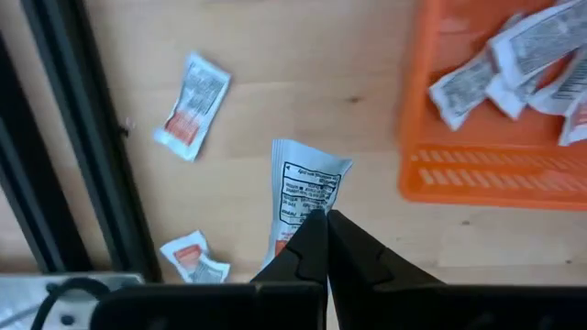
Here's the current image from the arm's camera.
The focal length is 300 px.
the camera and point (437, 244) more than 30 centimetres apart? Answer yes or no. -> No.
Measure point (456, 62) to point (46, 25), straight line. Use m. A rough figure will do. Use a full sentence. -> A straight line from point (456, 62) to point (46, 25) would be 0.22 metres long.
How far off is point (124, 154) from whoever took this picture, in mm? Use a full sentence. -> From the viewpoint of this photo, point (124, 154) is 187 millimetres away.
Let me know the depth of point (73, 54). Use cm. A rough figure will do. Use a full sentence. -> From where the picture was taken, point (73, 54) is about 15 centimetres away.
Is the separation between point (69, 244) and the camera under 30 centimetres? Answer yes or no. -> Yes.
